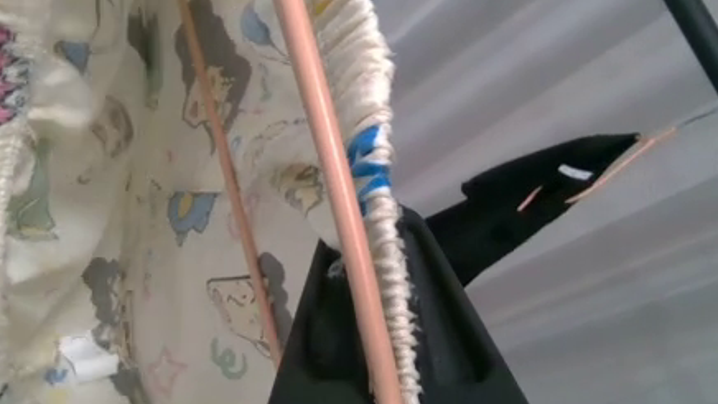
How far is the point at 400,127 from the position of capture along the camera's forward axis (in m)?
1.483

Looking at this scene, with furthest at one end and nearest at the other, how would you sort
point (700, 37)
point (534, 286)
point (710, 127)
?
point (534, 286), point (710, 127), point (700, 37)

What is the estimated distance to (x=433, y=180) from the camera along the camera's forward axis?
1.436 metres

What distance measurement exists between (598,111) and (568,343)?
516mm

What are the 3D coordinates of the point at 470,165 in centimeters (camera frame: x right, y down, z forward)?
(27.6, -8.9, 135.6)

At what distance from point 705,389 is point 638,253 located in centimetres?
28.7

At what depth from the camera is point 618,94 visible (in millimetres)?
1115

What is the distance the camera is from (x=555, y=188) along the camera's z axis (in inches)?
23.39

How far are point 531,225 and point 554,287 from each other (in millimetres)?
686

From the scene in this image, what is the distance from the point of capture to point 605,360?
3.816ft

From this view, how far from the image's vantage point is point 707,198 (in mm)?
1021

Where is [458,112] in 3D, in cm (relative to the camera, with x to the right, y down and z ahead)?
(24.9, -22.3, 137.0)

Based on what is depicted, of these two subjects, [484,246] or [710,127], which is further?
[710,127]

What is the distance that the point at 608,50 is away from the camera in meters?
1.123

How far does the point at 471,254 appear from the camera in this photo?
2.123ft

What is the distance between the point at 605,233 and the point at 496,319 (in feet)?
1.127

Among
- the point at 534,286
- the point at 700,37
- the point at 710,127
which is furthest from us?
the point at 534,286

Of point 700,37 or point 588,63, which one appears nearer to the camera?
point 700,37

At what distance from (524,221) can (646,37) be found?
26.49 inches

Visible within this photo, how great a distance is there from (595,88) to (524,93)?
154 mm

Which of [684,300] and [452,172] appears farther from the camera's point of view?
[452,172]

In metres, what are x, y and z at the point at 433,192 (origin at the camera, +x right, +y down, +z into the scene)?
(0.198, -0.025, 1.438)

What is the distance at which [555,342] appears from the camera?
1.237m
